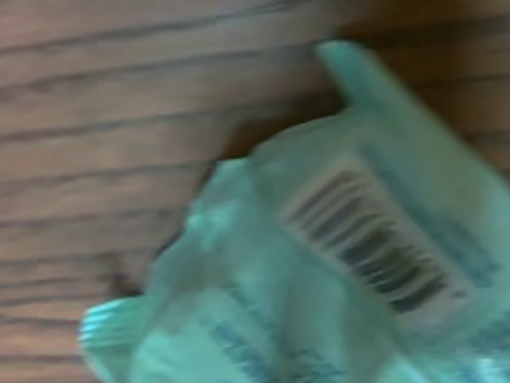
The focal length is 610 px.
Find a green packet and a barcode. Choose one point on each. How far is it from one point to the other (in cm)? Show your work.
Green packet: at (363, 273), depth ≈ 9.6 cm
Barcode: at (346, 221), depth ≈ 9.3 cm
Difference in the image plane ≈ 0.9 cm
Depth difference = 9.6 - 9.3 = 0.3 cm
Straight-line distance = √(difference in the image plane² + depth difference²) = √(0.9² + 0.3²) = 0.9 cm
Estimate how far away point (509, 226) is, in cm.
9.5
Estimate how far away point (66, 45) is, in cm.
10.4
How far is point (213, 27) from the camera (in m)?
0.102
